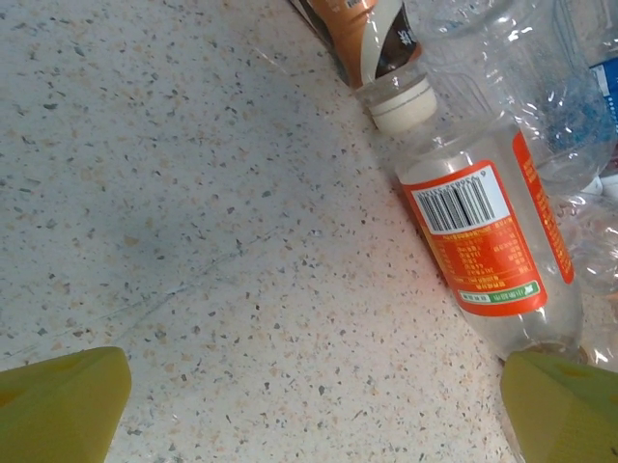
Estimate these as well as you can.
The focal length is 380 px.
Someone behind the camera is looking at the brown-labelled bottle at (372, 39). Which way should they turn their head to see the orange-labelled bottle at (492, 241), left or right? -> Right.
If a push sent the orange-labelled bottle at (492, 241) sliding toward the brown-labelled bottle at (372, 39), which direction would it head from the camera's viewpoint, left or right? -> Left.
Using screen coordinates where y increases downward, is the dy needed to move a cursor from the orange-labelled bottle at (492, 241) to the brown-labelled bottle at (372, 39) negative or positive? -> Negative.
